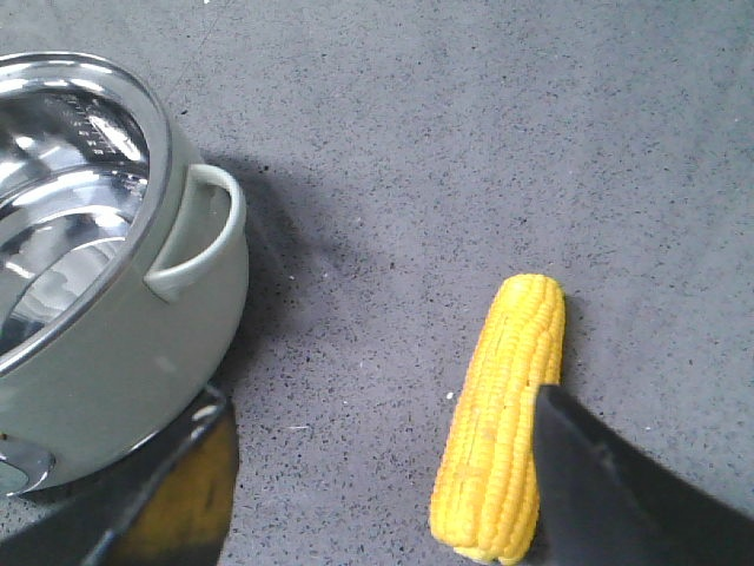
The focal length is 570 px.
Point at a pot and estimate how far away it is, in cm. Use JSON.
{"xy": [124, 256], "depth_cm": 26.7}
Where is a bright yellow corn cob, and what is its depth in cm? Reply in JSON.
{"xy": [485, 498], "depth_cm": 27.3}
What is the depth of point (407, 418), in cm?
34.6
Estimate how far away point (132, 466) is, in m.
0.087
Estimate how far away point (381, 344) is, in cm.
37.4
